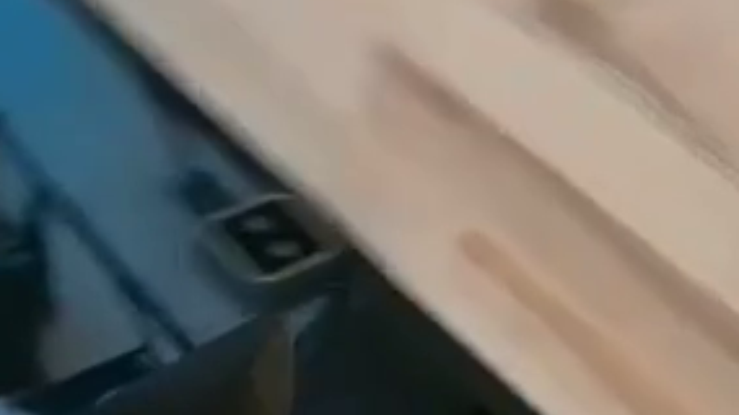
depth at the surface at <296, 169>:
406 mm
closer: the surface at <714, 177> or the surface at <501, 203>:
the surface at <714, 177>
additional distance the surface at <504, 239> beyond the surface at <688, 185>:
63 mm
the surface at <525, 361> depth from viewpoint:
343 mm
